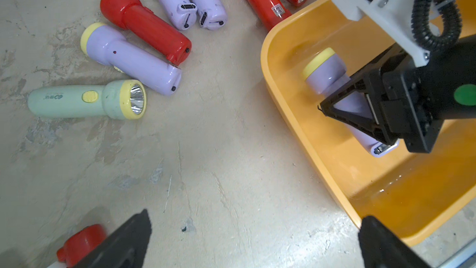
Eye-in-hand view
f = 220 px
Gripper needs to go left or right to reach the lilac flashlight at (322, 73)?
Right for the lilac flashlight at (322, 73).
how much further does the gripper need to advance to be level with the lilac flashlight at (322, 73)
The lilac flashlight at (322, 73): 17.6 centimetres.
